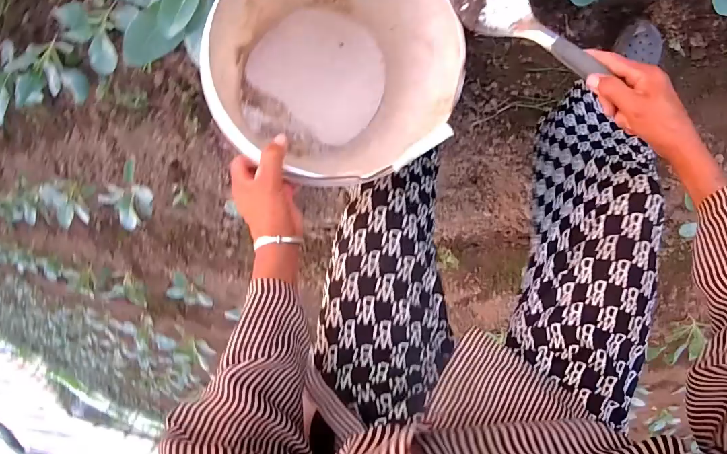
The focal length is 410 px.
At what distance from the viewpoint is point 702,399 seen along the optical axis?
0.812 feet

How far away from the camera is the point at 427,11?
48.3 centimetres

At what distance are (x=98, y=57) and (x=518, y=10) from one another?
3.206ft

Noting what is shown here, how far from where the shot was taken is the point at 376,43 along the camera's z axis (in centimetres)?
66.8

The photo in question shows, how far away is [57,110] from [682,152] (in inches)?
67.76

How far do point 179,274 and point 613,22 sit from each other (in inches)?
72.01

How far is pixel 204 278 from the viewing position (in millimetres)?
1679

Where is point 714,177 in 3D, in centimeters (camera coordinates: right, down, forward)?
(30.7, -4.2, 26.5)

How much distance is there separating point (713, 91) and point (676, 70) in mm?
130

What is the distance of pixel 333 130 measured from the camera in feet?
2.523

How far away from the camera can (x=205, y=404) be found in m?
0.336

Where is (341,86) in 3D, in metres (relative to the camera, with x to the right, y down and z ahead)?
(-0.044, -0.257, 0.730)

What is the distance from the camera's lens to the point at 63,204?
1242 mm

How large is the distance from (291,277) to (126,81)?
1001 millimetres

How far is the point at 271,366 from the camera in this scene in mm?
377

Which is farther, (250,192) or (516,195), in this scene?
(516,195)

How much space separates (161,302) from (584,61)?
86.51 inches

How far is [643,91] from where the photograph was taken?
29.9 centimetres

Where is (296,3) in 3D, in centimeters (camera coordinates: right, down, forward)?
(-11.5, -35.4, 58.5)
